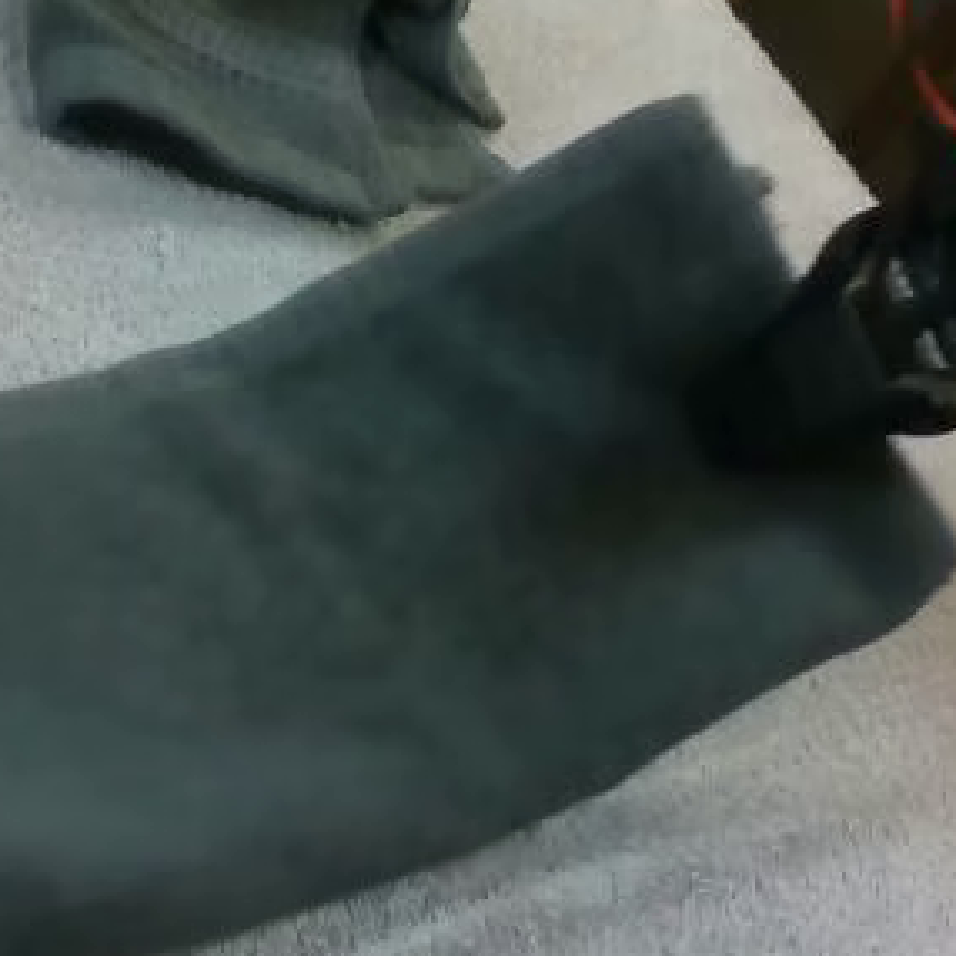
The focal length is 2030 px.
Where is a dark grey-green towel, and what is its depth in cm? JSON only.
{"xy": [175, 646], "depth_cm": 47.1}
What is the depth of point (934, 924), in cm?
55.1
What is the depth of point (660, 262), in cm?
50.4
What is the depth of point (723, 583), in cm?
52.1
